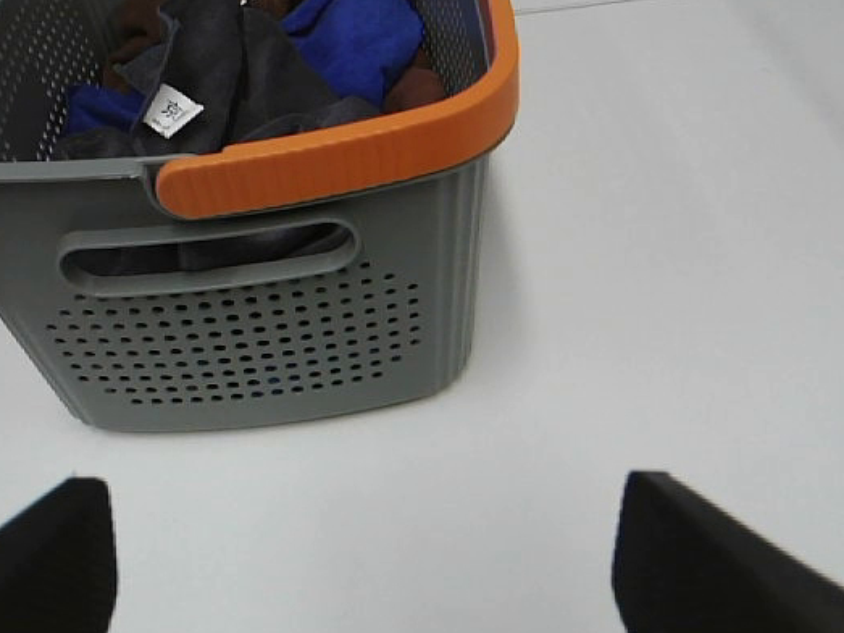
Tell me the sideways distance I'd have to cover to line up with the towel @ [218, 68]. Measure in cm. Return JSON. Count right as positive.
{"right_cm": -7.9}
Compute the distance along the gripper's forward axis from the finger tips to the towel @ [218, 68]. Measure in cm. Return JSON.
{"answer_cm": 39.0}
